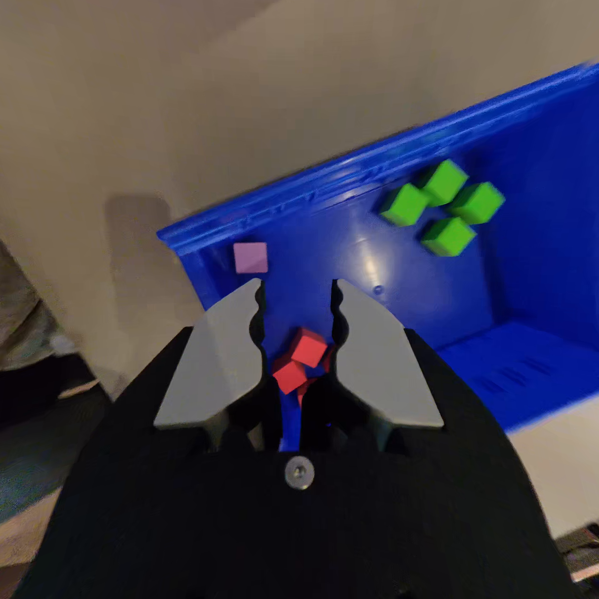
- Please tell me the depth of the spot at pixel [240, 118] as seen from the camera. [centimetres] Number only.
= 21.3
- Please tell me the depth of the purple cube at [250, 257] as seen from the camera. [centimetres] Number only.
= 21.2
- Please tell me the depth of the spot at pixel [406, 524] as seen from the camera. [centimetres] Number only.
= 4.3
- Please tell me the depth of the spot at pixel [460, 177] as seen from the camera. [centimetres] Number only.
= 21.2
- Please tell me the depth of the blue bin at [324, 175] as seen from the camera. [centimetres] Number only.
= 14.0
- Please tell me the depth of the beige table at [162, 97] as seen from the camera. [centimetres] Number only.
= 20.5
